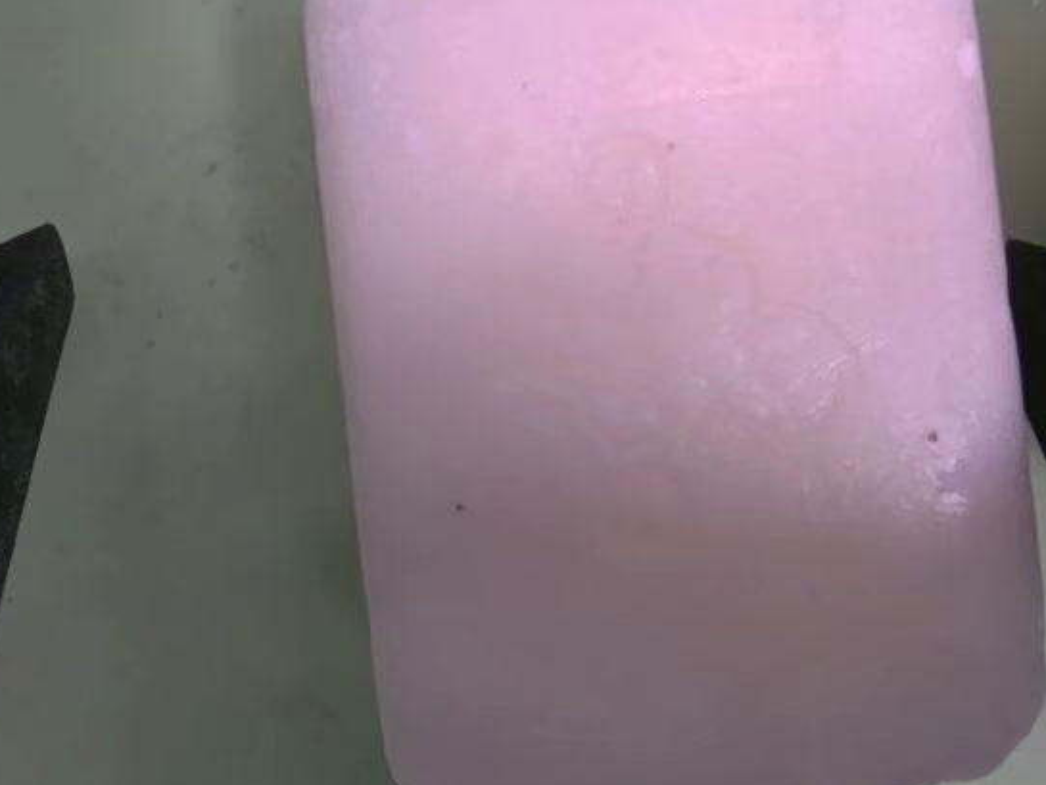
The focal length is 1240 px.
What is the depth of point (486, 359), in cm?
10.7
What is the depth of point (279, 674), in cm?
13.5
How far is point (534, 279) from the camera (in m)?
0.107
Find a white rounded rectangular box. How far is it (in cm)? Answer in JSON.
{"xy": [649, 95], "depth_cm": 10.7}
